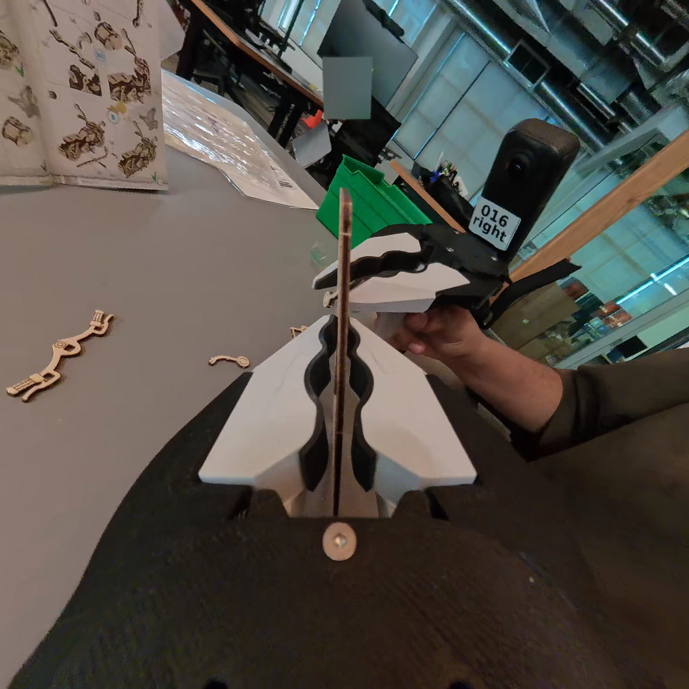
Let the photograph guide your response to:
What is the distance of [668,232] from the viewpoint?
4.284 meters

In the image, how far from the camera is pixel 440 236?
0.231m

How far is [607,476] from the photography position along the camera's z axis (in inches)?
9.57

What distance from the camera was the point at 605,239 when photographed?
461.3cm

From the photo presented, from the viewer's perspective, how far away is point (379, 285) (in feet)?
0.553

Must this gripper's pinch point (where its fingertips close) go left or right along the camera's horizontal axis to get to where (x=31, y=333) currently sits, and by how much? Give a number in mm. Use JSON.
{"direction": "left", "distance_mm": 157}

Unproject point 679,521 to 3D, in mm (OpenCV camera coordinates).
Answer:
(221, 117, 191)

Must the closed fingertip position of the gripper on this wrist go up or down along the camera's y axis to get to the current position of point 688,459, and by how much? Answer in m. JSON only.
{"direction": "down", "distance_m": 0.100}

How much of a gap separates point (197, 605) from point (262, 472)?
0.079 feet

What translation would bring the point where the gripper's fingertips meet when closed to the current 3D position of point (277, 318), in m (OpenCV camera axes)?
(-0.062, -0.010, 0.117)

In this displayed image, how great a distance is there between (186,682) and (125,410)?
0.478 feet

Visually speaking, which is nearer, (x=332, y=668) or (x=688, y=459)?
(x=332, y=668)

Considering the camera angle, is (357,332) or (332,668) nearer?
(332,668)

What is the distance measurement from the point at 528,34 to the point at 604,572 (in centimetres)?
636.4

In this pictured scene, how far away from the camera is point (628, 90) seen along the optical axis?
3.322m

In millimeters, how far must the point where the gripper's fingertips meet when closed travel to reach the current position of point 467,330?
168

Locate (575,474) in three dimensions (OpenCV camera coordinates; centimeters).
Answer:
(21.3, 12.0, 26.6)

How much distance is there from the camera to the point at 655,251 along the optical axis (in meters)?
4.412

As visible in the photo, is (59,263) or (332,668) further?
(59,263)

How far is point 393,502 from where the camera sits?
0.243 feet

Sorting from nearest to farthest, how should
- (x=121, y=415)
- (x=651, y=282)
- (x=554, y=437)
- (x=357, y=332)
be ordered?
1. (x=357, y=332)
2. (x=121, y=415)
3. (x=554, y=437)
4. (x=651, y=282)

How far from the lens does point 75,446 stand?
0.128m

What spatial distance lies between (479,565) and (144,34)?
364 millimetres

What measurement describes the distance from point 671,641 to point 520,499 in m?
0.208

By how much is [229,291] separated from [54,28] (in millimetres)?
185

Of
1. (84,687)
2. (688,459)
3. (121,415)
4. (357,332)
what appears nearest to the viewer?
(84,687)

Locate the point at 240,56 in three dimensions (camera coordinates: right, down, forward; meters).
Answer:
(-0.664, -1.833, 1.842)
